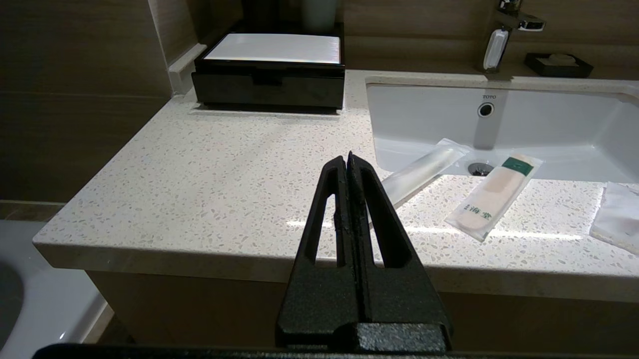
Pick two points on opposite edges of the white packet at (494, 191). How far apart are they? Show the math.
Real span ~ 3.8 cm
Edges: (482, 182), (511, 204)
Span in pixels = sqrt((511 - 482)**2 + (204 - 182)**2) = 36 px
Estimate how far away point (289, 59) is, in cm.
46.6
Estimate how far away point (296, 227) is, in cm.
30.5
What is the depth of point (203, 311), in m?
0.358
